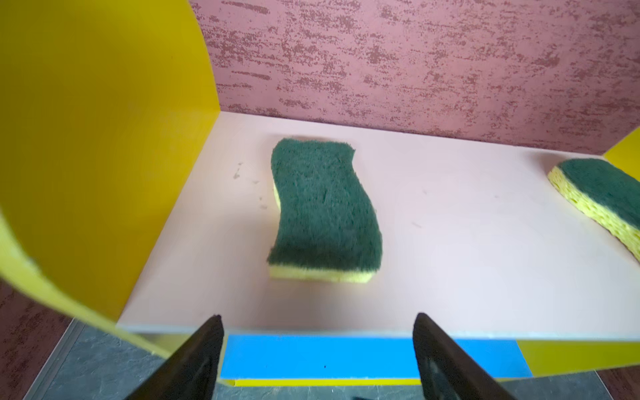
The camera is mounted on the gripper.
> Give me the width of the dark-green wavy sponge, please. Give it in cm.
About 6.5 cm.
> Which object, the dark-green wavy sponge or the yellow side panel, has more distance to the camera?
The dark-green wavy sponge.
